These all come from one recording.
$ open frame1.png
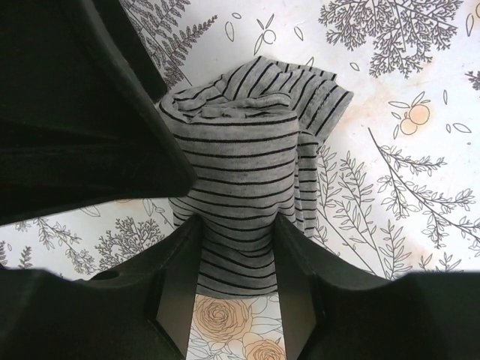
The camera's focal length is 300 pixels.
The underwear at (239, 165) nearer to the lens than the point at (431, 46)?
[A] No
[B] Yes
B
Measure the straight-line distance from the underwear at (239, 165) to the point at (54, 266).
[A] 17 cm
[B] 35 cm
A
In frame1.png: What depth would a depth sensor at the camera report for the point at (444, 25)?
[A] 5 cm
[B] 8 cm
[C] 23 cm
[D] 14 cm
D
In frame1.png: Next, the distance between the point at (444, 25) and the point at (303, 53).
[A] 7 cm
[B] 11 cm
A
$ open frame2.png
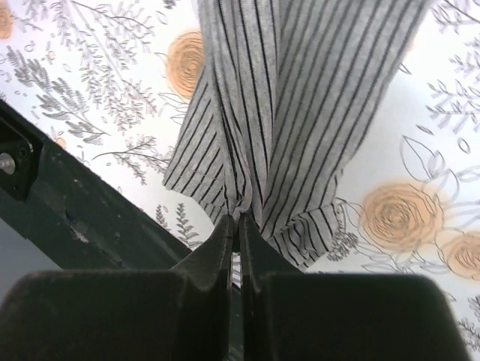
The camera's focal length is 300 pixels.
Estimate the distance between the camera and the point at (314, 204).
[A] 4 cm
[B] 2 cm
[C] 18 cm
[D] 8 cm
C
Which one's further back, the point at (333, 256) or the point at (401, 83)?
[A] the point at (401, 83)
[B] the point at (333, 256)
B
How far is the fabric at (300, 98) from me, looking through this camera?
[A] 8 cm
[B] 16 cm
B
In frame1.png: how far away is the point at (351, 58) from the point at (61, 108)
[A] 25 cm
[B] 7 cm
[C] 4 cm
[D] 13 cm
D
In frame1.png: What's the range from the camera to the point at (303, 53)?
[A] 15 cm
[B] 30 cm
A
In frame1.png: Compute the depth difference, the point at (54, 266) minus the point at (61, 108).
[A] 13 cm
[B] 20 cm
A
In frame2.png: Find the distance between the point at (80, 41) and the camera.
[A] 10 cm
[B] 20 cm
B
